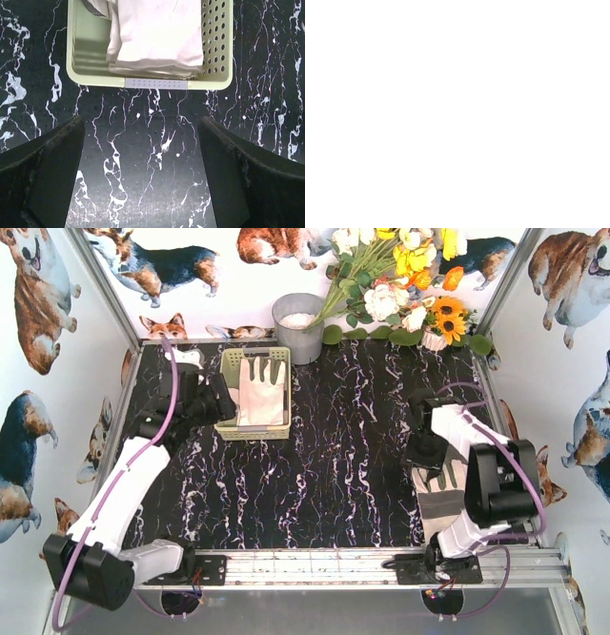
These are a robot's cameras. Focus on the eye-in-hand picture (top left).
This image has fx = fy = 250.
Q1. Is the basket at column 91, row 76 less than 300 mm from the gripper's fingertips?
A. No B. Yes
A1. B

